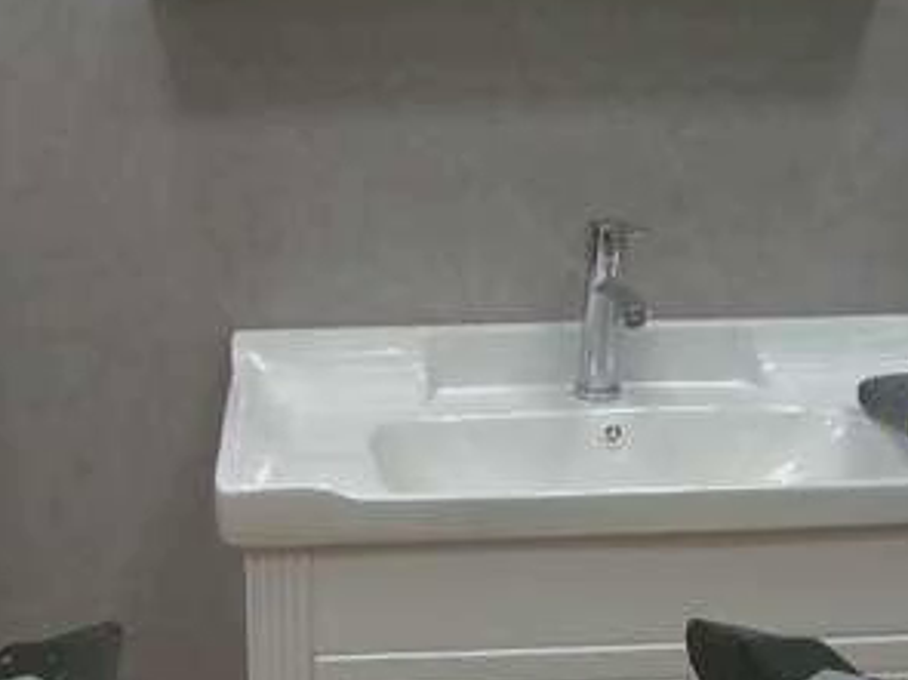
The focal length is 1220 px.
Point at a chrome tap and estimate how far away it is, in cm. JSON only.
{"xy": [617, 306], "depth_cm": 122.4}
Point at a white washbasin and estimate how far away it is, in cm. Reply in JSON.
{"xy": [450, 429], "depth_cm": 125.4}
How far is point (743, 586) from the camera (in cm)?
94.2
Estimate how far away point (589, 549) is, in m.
0.928
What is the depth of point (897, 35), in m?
1.316
